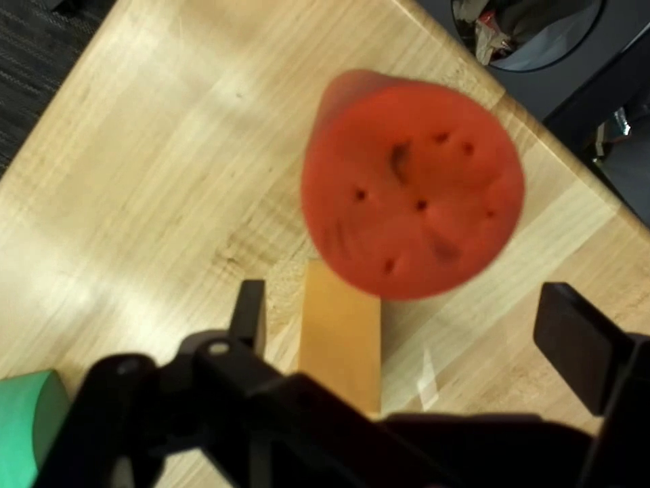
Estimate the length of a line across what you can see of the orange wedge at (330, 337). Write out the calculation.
Real size ≈ 3.8 cm
Endpoints: (300, 337), (381, 338)
Size in the image = √((381 - 300)² + (338 - 337)²) = 81 px
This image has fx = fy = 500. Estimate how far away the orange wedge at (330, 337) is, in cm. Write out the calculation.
Depth = focal length · real size / size in the image = 500 · 3.8 / 81 = 23.5 cm
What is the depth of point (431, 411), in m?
0.28
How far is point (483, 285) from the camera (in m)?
0.25
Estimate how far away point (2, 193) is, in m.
0.25
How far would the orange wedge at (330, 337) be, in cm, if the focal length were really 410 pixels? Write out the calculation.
Depth = focal length · real size / size in the image = 410 · 3.8 / 81 = 19.2 cm
